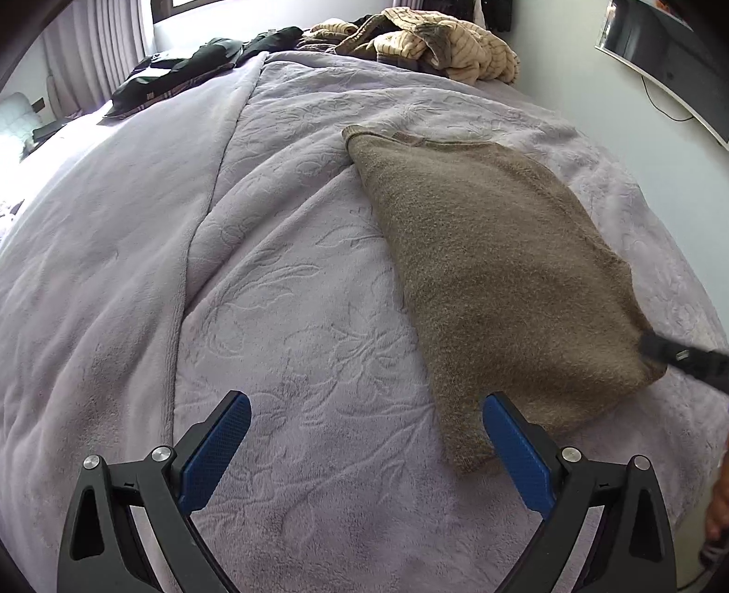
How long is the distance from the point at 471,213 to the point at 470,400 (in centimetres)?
12.4

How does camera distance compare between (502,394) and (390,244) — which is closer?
(502,394)

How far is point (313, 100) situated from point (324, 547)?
0.467 m

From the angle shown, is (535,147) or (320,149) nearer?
(320,149)

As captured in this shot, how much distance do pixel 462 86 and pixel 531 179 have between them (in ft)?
1.157

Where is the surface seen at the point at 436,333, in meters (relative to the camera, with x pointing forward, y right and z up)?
(0.152, 0.039, -0.020)

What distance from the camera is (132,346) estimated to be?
0.477 ft

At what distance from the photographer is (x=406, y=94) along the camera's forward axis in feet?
1.174

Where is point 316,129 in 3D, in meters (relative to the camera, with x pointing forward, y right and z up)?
(0.304, -0.058, 0.204)

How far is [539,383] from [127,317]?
0.895 ft

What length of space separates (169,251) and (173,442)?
0.474ft

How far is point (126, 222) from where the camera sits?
0.213 metres

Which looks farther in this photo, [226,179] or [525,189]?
[226,179]

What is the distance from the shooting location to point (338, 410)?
0.139m

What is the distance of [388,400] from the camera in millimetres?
144

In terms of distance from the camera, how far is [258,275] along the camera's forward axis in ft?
0.618

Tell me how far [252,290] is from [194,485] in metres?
0.137

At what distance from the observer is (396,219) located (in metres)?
0.196

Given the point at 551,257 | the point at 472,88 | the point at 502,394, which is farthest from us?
the point at 472,88

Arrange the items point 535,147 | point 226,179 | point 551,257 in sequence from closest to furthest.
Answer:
point 551,257 < point 226,179 < point 535,147

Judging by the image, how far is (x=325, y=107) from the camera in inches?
12.70

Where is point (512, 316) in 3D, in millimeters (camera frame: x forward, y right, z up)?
(147, 84, -10)

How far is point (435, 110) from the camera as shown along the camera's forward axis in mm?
341
